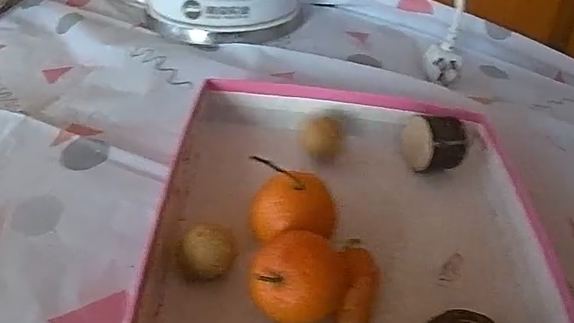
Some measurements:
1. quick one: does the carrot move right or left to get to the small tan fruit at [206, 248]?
Left.
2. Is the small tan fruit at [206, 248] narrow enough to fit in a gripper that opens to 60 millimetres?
Yes.
